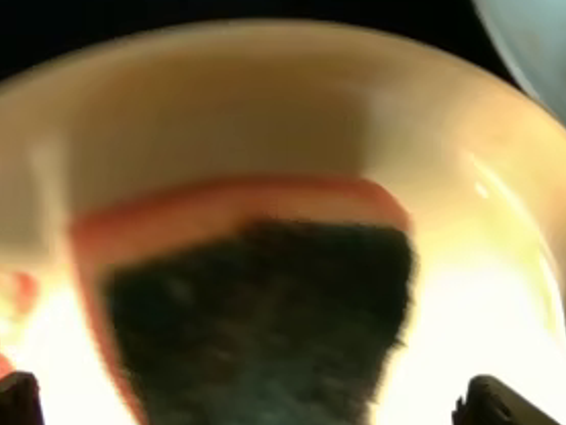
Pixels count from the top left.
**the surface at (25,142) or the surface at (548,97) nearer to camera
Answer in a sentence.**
The nearer one is the surface at (25,142).

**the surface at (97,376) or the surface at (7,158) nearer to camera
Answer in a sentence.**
The nearer one is the surface at (7,158).

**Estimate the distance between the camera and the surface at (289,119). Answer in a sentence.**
It's 12.3cm away.

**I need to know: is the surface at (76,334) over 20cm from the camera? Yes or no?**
no

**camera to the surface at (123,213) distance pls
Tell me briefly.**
Maybe 11.6cm.

